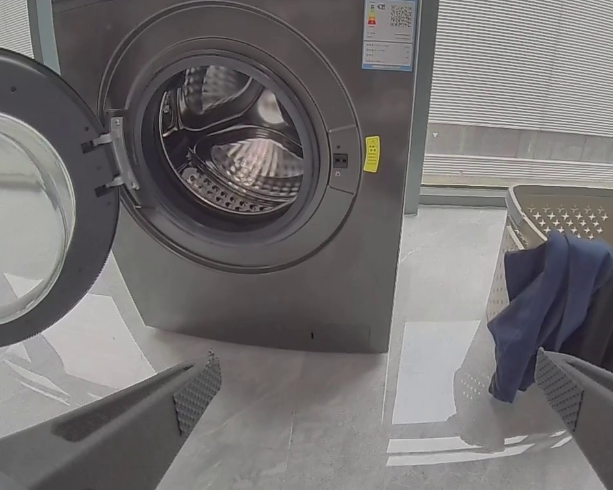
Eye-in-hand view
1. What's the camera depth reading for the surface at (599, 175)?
That's 115.7 cm.
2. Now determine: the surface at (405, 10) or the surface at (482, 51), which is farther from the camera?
I'd go with the surface at (482, 51).
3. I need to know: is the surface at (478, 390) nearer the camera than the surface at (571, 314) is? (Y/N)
N.
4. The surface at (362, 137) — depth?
45.4 cm or so.
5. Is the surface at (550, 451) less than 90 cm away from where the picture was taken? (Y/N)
Y.
